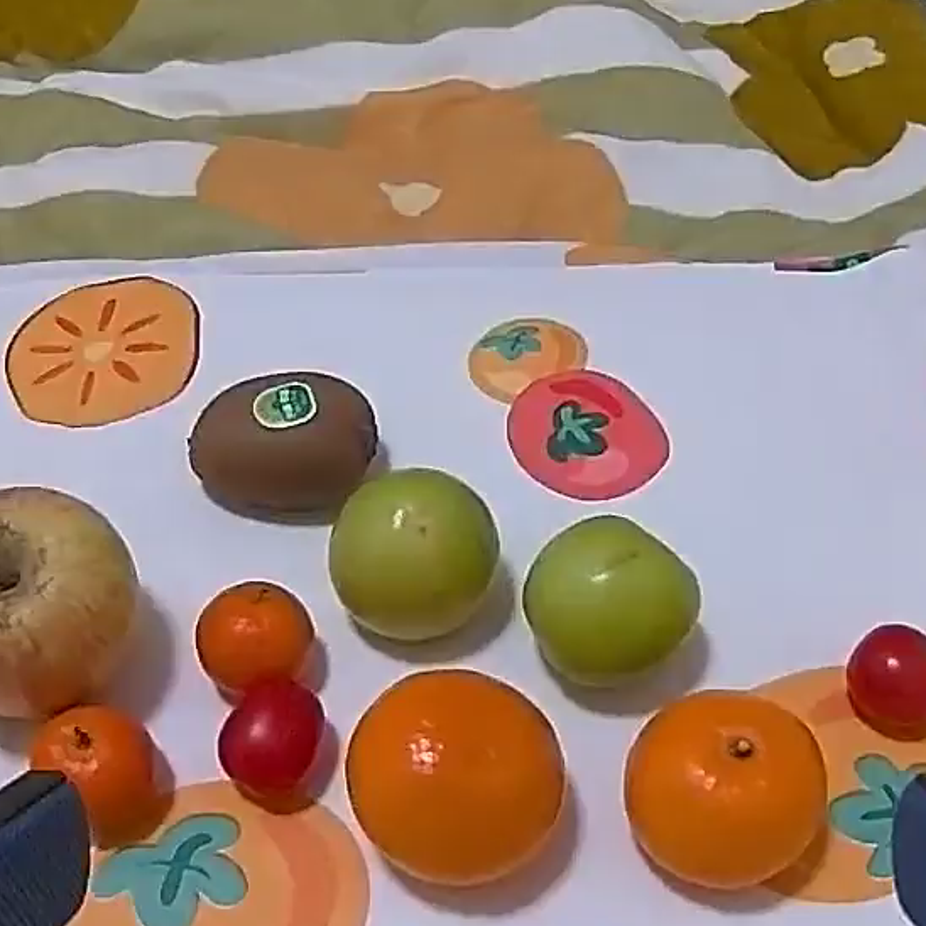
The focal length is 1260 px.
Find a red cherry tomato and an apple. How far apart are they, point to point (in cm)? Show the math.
Red cherry tomato: at (276, 730), depth ≈ 36.5 cm
Apple: at (614, 600), depth ≈ 37.4 cm
Offset across the image ≈ 10.7 cm
Depth offset = 37.4 - 36.5 = 0.9 cm
Distance = sqrt(offset across the image^2 + depth offset^2) = sqrt(10.7^2 + 0.9^2) = 10.7 cm
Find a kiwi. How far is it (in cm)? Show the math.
Position in the image: (286, 441)
Opposite edges: (190, 443), (377, 443)
Size in the image = 377 - 190 = 187 px
Real size ≈ 6.6 cm
Distance from the camera = focal length * real size / size in the image = 1260 * 6.6 / 187 = 44.5 cm
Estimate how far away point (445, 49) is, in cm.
91.6
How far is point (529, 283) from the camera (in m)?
0.53
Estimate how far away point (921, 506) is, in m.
0.45
